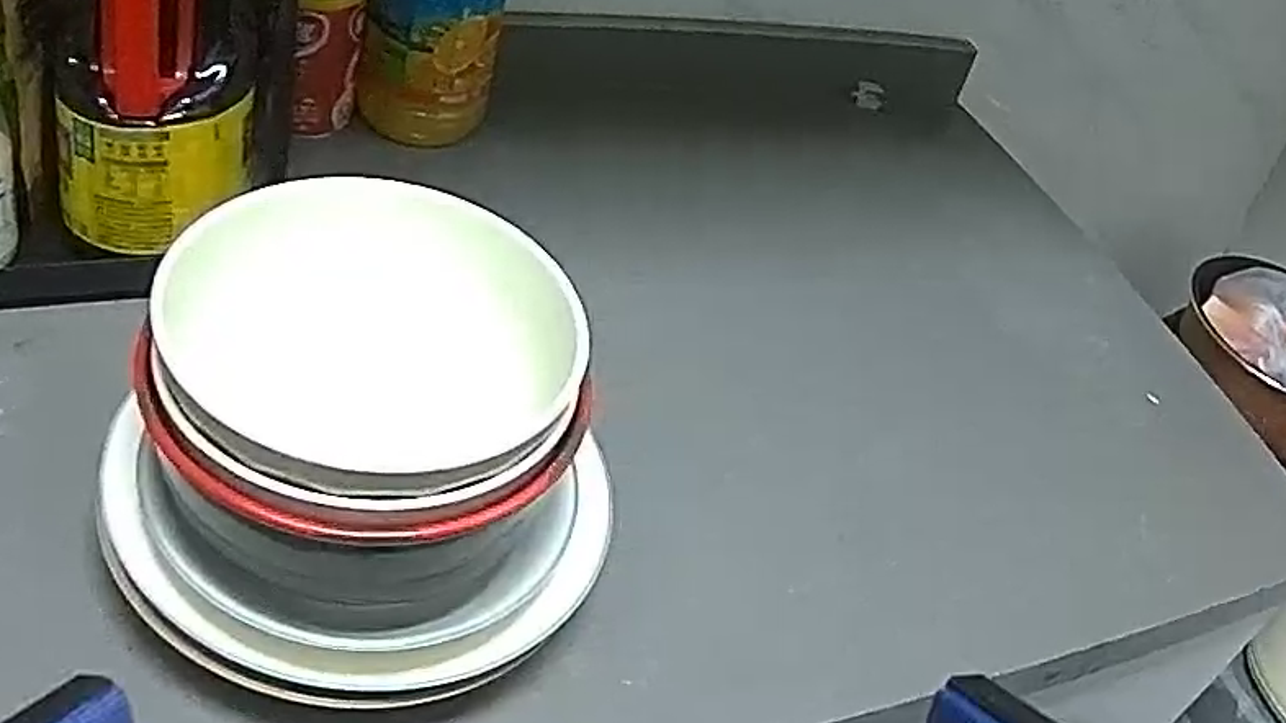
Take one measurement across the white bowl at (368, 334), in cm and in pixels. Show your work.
True size ~ 14.8 cm
Edge pixels: (152, 336), (588, 336)
Size in pixels = 588 - 152 = 436 px
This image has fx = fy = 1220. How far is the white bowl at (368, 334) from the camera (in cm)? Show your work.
Distance = focal length * true size / size in pixels = 1220 * 14.8 / 436 = 41.4 cm
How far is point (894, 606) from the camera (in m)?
0.535
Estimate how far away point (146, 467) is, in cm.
44.2
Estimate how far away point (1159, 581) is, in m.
0.579
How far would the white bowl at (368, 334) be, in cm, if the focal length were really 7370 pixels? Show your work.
Distance = focal length * true size / size in pixels = 7370 * 14.8 / 436 = 250.2 cm
